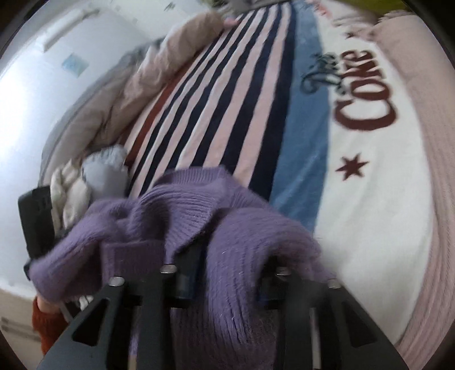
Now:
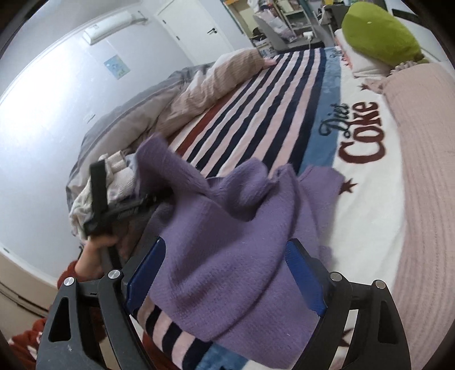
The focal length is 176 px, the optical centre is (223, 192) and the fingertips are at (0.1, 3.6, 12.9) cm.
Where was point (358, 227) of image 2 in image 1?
[374, 230]
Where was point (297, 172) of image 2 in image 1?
[278, 149]
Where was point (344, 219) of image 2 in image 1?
[356, 218]
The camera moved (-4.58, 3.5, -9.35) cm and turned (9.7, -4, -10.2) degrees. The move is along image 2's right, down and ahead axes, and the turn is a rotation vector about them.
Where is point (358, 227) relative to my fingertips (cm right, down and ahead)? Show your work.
In image 1: (374, 230)
Lens distortion: too large to triangulate
Depth by eye ≈ 20.1 cm
Right of the camera ≈ 20.1 cm
Down from the camera ≈ 5.1 cm
From the fingertips = (right, down, depth) - fingertips = (20.1, 5.1, 20.1) - (0.1, 3.6, 12.9) = (20.0, 1.5, 7.2) cm
Between the fingers? no
